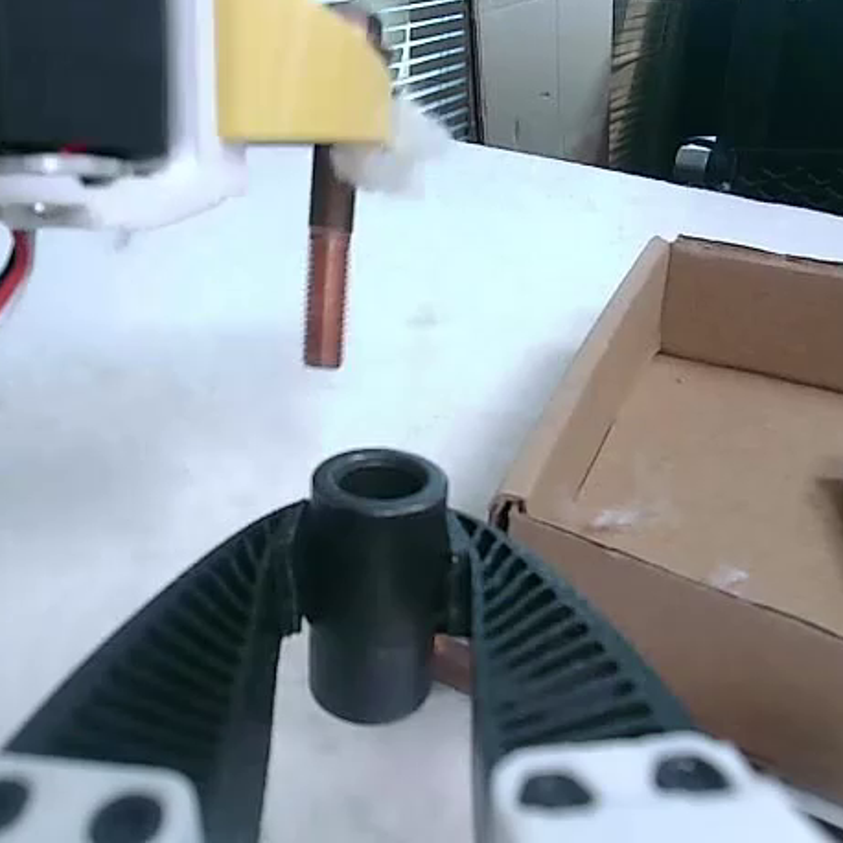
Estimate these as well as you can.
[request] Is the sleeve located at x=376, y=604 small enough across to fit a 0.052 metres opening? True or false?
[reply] true
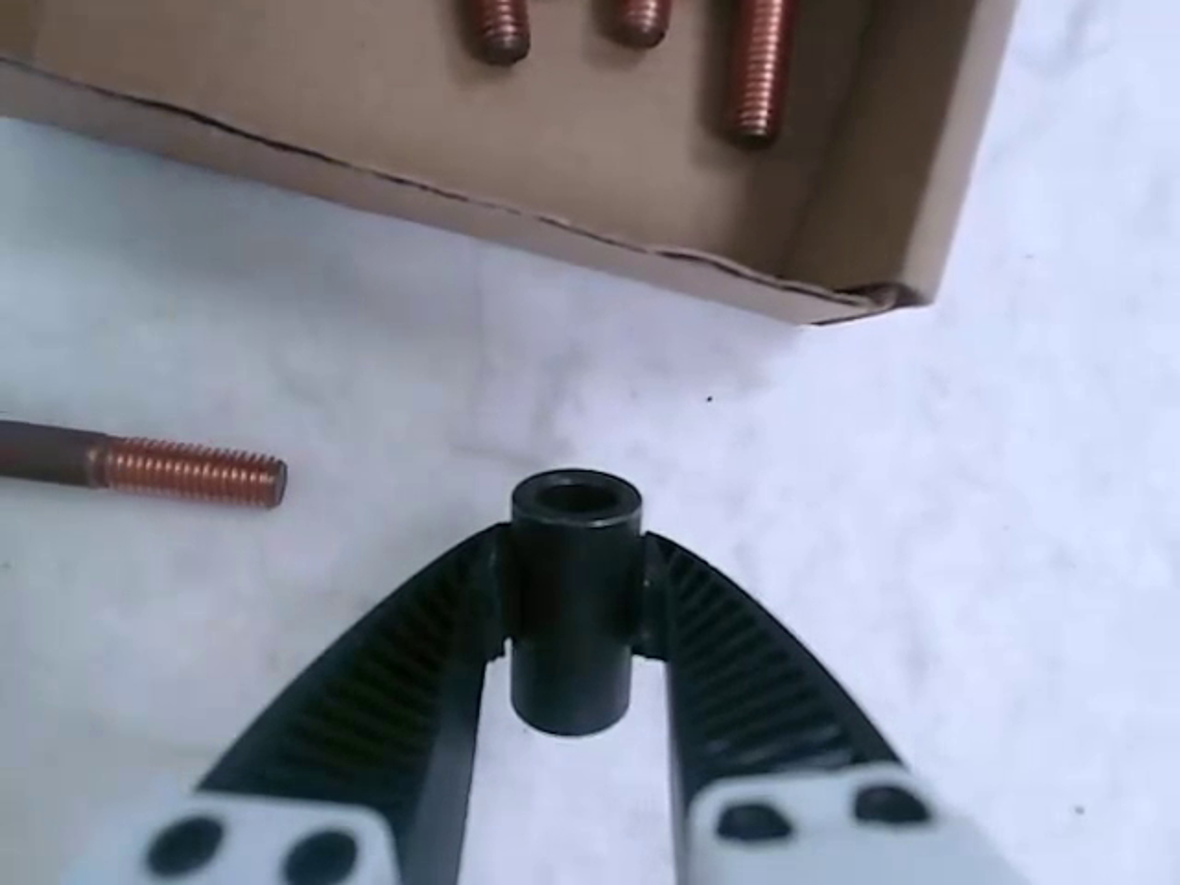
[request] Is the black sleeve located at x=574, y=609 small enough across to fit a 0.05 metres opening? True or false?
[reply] true
